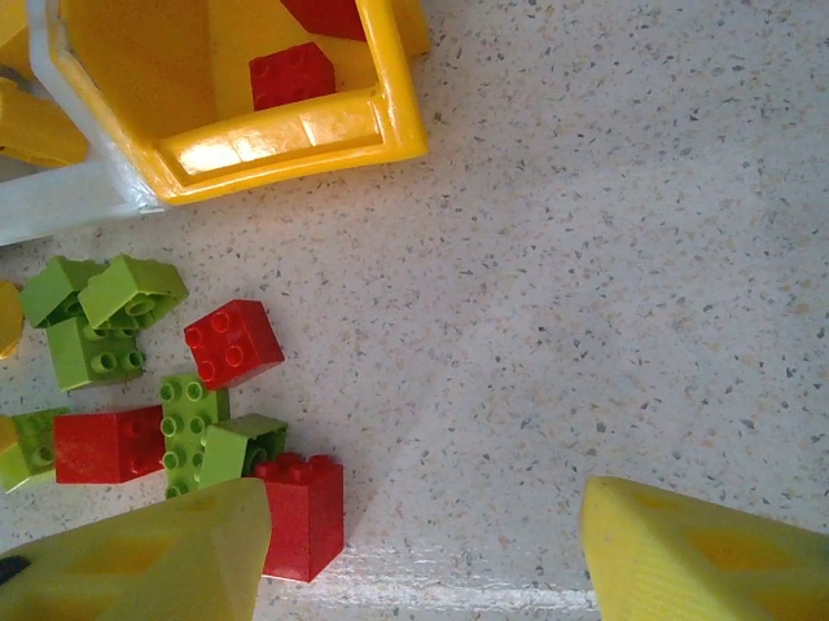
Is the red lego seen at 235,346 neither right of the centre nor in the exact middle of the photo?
yes
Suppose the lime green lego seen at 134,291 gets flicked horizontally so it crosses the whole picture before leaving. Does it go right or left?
right
